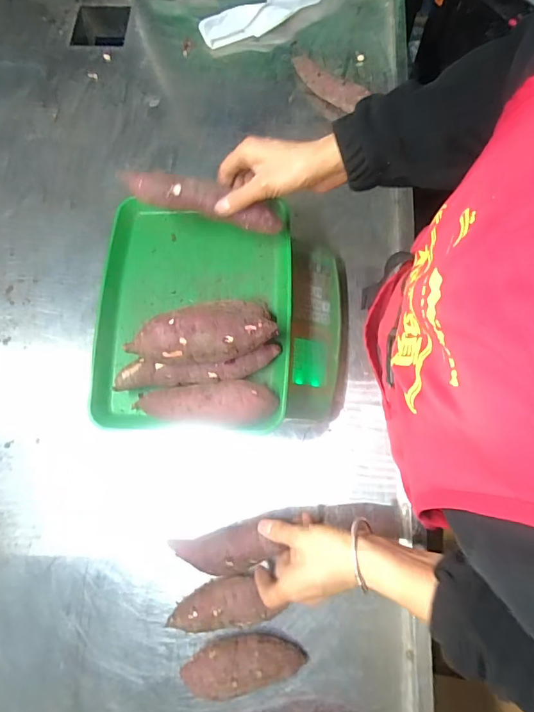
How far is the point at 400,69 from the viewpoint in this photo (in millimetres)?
675

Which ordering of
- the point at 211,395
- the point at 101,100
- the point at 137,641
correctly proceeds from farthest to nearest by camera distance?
1. the point at 101,100
2. the point at 137,641
3. the point at 211,395

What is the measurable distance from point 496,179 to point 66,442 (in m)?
0.590

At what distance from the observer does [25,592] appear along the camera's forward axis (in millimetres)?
574

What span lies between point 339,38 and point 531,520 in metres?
0.811

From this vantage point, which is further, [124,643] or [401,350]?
[124,643]

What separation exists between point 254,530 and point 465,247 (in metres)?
0.405

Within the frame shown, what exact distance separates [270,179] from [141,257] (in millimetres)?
203

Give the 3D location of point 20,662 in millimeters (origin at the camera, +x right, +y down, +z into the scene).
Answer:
(-282, 347, 561)

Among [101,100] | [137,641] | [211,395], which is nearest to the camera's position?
[211,395]

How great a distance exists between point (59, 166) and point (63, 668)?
2.219ft

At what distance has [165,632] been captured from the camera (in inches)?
22.08

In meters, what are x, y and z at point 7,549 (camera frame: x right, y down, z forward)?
(-0.318, 0.232, 0.584)

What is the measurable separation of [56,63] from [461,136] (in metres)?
0.722

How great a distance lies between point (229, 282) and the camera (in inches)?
20.76

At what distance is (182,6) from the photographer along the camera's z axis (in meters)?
0.836

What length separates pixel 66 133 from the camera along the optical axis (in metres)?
0.687

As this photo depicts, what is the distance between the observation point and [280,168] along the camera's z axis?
417 mm

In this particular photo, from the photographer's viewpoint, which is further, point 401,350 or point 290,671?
point 290,671

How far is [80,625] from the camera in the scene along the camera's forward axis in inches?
22.24

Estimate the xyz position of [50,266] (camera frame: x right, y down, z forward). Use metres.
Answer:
(-0.320, -0.140, 0.653)

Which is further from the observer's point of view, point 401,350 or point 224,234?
point 224,234

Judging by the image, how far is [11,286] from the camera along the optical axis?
25.65 inches
